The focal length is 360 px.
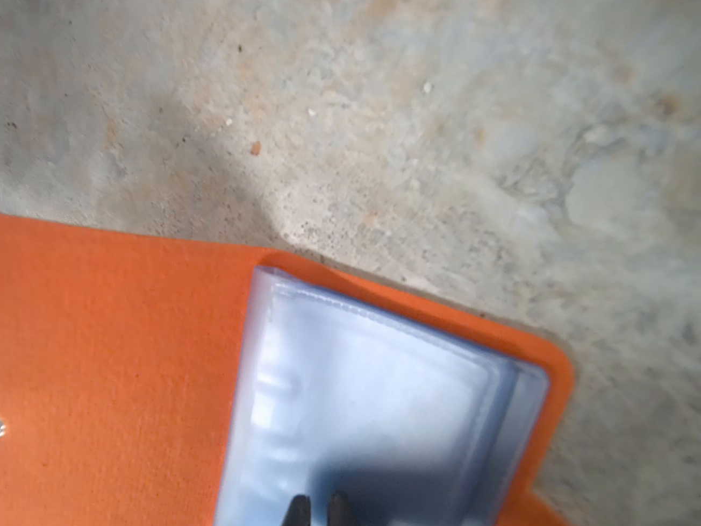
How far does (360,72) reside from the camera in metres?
0.089

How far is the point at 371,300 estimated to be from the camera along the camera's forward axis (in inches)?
3.51

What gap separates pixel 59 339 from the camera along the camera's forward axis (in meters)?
0.076

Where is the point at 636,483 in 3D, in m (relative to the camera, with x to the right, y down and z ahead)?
(0.054, 0.039, 0.070)

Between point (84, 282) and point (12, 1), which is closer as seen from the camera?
point (84, 282)

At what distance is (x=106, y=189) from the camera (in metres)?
0.134

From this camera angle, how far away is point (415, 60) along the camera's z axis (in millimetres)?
84

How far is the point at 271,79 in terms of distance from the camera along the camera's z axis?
10.0cm

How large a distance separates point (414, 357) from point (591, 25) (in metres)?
0.064

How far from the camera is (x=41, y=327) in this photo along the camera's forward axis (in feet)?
0.244

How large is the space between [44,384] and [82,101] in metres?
0.108

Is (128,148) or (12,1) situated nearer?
(128,148)

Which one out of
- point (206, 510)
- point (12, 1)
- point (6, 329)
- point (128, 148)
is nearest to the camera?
point (6, 329)

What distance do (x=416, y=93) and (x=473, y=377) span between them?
0.058m

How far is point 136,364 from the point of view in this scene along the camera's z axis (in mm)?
84

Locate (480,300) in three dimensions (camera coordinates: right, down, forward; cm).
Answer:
(2.7, 0.8, 8.0)

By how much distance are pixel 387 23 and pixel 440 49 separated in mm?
14

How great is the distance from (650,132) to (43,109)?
201 millimetres

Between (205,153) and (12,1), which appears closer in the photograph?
(205,153)

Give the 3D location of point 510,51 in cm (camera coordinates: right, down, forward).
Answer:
(3.0, -3.7, 7.7)

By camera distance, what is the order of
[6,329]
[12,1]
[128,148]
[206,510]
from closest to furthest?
[6,329]
[206,510]
[128,148]
[12,1]

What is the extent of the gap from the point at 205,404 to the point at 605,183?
10.2 cm

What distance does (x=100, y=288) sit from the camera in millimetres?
78
